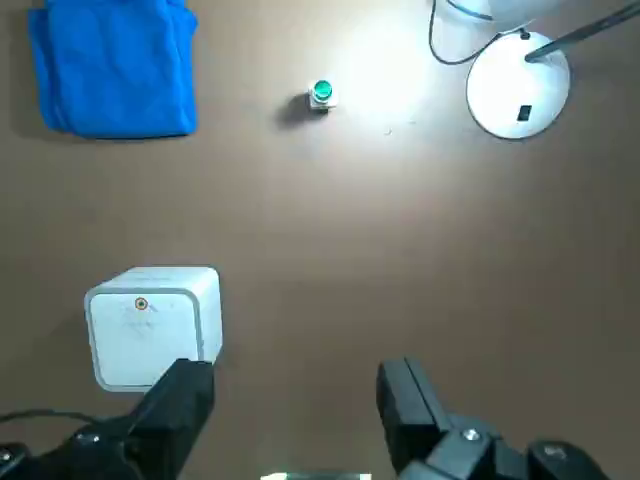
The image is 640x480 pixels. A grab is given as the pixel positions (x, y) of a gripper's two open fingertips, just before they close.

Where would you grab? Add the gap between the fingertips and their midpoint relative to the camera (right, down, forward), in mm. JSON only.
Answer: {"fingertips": [[323, 76], [324, 114]], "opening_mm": 47, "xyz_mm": [1, -192, 497]}

